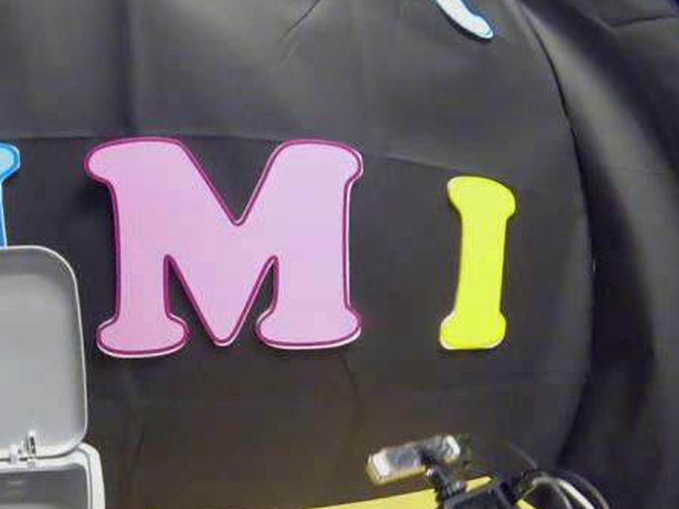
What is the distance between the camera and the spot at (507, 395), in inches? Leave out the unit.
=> 32.9
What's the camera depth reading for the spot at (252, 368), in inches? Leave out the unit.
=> 24.8
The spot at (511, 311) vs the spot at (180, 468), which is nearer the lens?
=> spot at (180, 468)
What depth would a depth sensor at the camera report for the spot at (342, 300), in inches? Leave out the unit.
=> 26.2
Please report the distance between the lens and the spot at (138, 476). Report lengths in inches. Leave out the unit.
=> 23.0
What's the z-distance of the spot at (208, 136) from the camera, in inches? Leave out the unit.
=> 23.1
